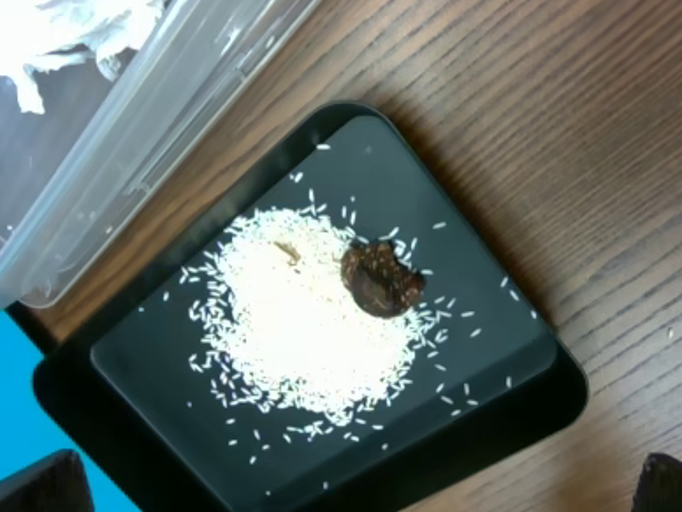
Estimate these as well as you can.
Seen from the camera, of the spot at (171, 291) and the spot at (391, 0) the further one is the spot at (171, 291).
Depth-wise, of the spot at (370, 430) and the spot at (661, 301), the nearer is the spot at (661, 301).
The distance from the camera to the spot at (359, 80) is 10.8 inches.
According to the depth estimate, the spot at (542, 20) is 9.8 inches from the camera.
